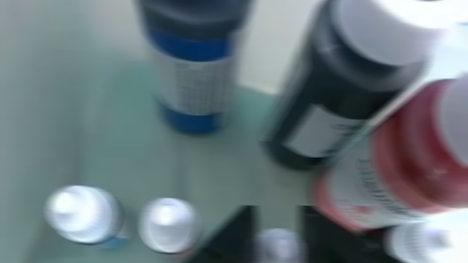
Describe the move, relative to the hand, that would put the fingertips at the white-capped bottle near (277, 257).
0.2 centimetres to the left / 0.4 centimetres down / 1.5 centimetres back
